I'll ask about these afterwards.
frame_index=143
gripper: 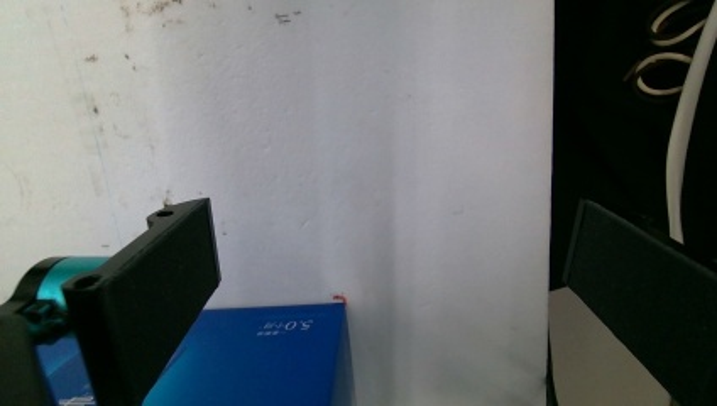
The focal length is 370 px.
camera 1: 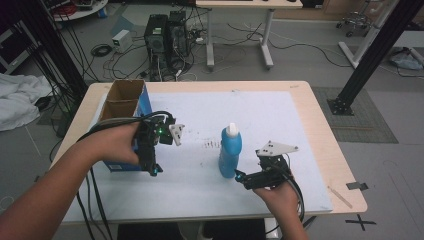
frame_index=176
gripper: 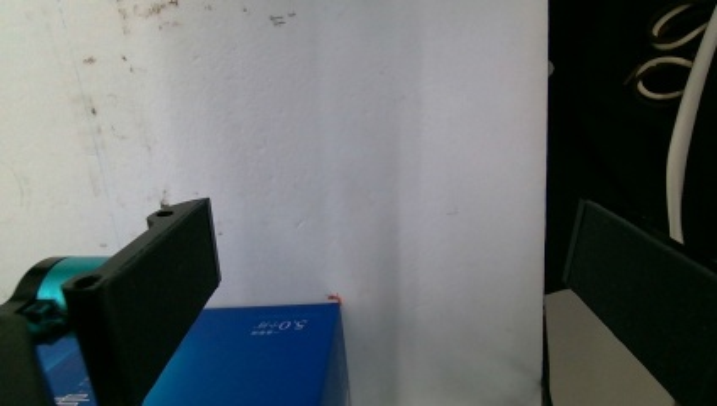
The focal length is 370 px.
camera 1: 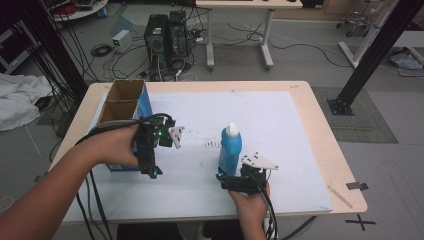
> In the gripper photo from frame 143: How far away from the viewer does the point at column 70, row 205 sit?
Around 252 millimeters.
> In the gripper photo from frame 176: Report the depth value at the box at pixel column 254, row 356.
Around 210 millimeters.
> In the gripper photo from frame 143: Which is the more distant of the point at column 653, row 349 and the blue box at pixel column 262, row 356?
The blue box at pixel column 262, row 356.
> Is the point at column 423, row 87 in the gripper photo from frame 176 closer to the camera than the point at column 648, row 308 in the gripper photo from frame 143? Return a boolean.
False
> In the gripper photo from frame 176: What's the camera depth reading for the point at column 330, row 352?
Around 209 millimeters.
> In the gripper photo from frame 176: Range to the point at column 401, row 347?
Around 269 millimeters.
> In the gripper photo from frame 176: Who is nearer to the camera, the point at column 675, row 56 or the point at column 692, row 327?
The point at column 692, row 327.
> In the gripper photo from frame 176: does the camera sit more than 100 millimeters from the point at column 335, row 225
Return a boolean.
True
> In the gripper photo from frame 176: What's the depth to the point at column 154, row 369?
Around 73 millimeters.
